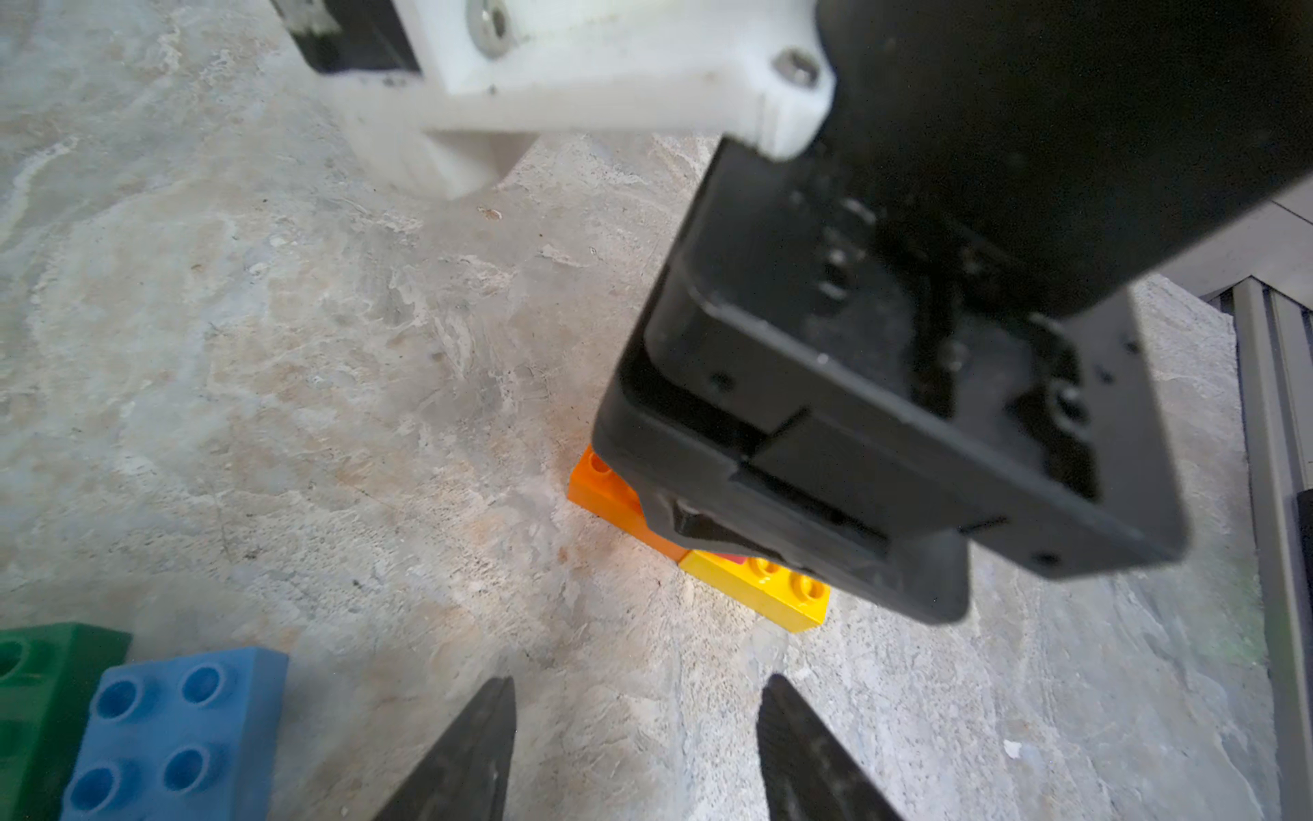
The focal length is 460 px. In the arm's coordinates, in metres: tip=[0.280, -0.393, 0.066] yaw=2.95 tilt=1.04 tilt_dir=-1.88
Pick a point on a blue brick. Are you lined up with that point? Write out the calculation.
Blue brick: pixel (175, 757)
Where the gripper would land, going straight down: (606, 704)
Offset right in the picture ≈ -0.102 m
Offset up in the picture ≈ -0.011 m
Picture right, in the arm's axes = (cos(yaw), sin(yaw)) = (cos(2.95), sin(2.95)) = (-0.982, 0.190)
Picture up, in the arm's axes = (-sin(yaw), cos(yaw)) = (-0.190, -0.982)
Move = offset right × picture right + offset up × picture up = -0.102 × (-0.982, 0.190) + (-0.011) × (-0.190, -0.982) = (0.102, -0.009) m
Goal = tip + move = (0.280, -0.393) + (0.102, -0.009) = (0.382, -0.402) m
Length of the move = √(0.102² + (-0.009)²) = 0.102 m
Lined up (within 0.02 m)? 0.102 ≥ 0.02, so no
